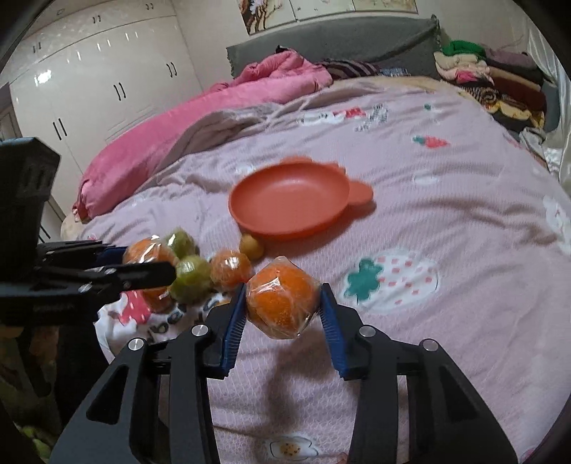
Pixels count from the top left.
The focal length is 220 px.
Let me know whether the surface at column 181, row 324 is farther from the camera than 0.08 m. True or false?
True
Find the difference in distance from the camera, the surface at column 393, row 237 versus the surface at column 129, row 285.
The surface at column 393, row 237 is 0.063 m farther back.
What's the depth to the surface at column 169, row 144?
I'd say 0.444 m.
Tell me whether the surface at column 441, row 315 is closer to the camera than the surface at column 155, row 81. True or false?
True
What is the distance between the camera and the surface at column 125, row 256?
Approximately 0.142 m.
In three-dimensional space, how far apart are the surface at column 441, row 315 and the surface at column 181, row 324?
My estimate is 0.220 m.
